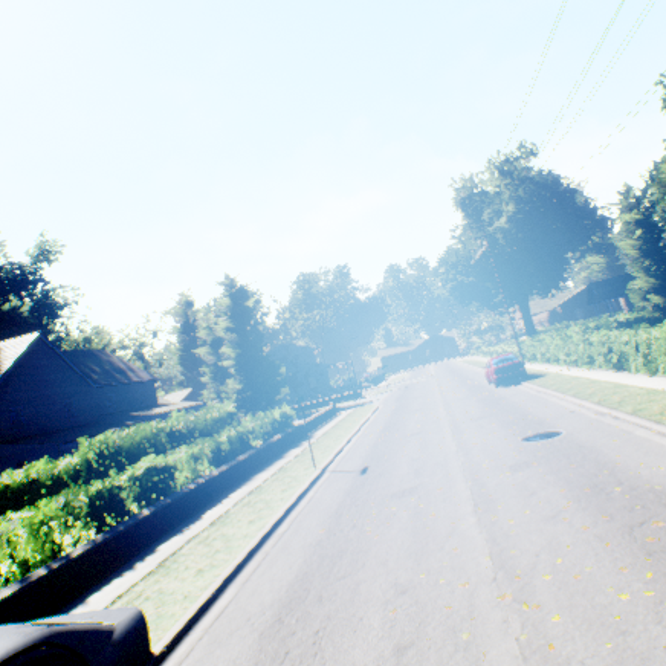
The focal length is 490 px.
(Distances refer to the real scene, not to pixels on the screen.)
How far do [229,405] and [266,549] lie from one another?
14582mm

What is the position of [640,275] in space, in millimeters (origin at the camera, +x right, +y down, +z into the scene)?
(25672, -4802, 38463)

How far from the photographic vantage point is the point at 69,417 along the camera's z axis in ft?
134

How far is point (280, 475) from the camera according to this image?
17.5m

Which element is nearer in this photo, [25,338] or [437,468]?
[437,468]

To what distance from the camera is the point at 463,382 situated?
37.2 metres

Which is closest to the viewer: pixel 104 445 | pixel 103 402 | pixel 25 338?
pixel 104 445

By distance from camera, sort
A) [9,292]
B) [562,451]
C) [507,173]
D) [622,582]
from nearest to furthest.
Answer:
[622,582] → [562,451] → [507,173] → [9,292]

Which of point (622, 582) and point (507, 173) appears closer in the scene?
point (622, 582)

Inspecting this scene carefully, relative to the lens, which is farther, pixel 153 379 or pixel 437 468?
pixel 153 379

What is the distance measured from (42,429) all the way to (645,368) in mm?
38262

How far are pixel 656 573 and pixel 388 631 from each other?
9.96ft

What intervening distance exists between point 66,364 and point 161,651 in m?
39.0

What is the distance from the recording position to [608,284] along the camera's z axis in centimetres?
5074

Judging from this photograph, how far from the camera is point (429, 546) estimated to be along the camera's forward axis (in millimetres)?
8057

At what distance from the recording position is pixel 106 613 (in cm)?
557

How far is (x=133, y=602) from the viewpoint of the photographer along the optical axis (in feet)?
29.9

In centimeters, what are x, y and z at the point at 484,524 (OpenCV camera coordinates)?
(253, 309, 826)

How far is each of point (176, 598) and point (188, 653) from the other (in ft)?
6.18

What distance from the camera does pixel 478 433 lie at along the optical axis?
1604 centimetres

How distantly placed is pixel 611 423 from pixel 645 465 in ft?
13.1

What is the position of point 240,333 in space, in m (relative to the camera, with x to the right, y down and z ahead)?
(-9.56, -0.22, 53.16)

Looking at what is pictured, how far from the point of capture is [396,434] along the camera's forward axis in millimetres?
20437
